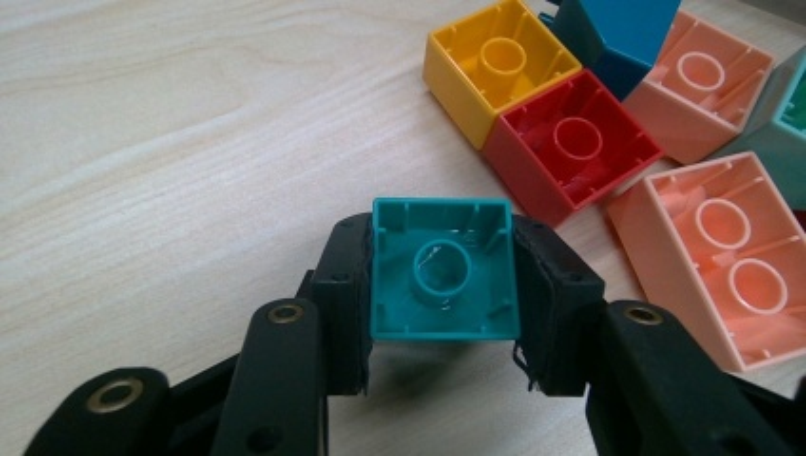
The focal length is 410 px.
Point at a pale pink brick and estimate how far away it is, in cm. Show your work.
Location: (725, 257)
Edges: (682, 170), (771, 363)
Apparent size = √((771 - 682)² + (363 - 170)²) = 213 px
Real size ≈ 4.7 cm
Distance from the camera = focal length × real size / apparent size = 410 × 4.7 / 213 = 9.0 cm
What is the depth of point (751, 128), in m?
0.10
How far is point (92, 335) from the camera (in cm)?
10.8
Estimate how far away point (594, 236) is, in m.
0.12
